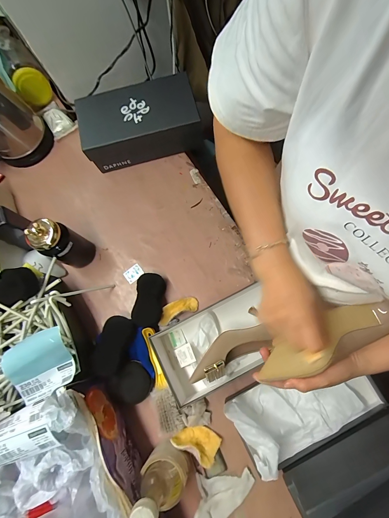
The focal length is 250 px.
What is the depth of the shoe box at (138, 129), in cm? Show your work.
Opposite edges: (79, 138), (197, 109)
True size ~ 32.6 cm
Apparent size = sqrt((197 - 79)**2 + (138 - 109)**2) = 122 px
Distance = focal length * true size / apparent size = 250 * 32.6 / 122 = 66.8 cm
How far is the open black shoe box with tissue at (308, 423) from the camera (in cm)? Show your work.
Opposite edges: (246, 446), (368, 378)
True size ~ 28.8 cm
Apparent size = sqrt((368 - 246)**2 + (446 - 378)**2) = 140 px
Distance = focal length * true size / apparent size = 250 * 28.8 / 140 = 51.4 cm
